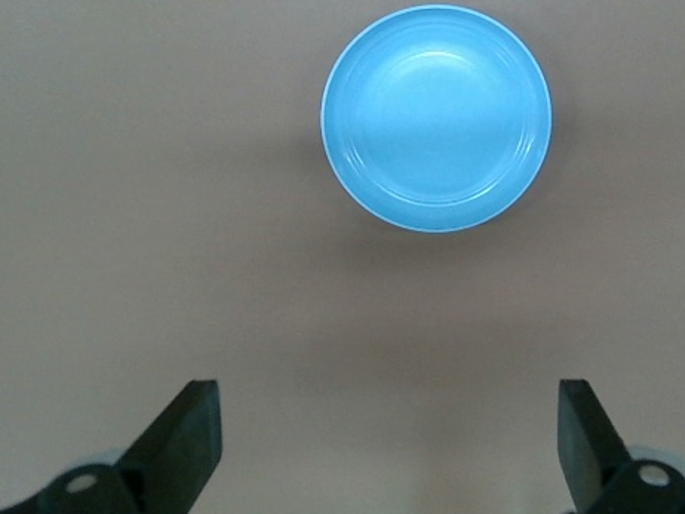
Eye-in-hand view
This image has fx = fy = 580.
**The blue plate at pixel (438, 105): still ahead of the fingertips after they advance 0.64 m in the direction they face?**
Nope.

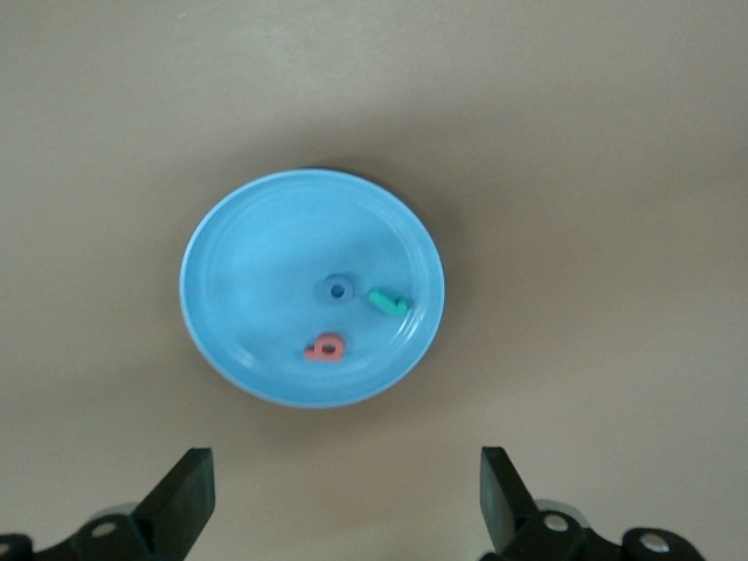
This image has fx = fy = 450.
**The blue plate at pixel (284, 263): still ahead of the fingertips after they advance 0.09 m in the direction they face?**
Yep.

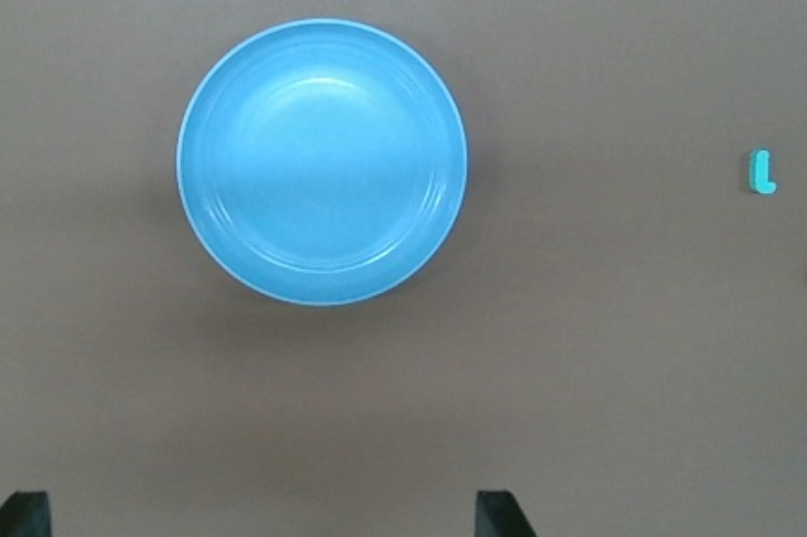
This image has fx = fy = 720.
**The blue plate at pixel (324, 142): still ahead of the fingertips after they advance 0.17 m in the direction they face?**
Yep.

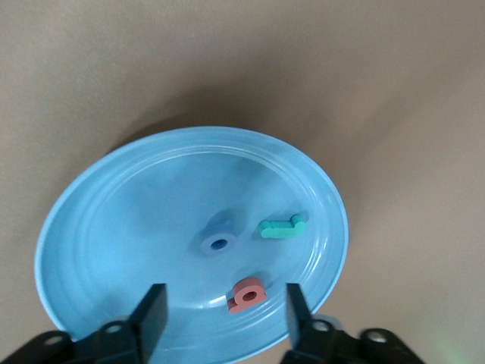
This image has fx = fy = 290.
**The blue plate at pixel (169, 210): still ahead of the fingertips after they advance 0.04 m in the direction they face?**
Nope.

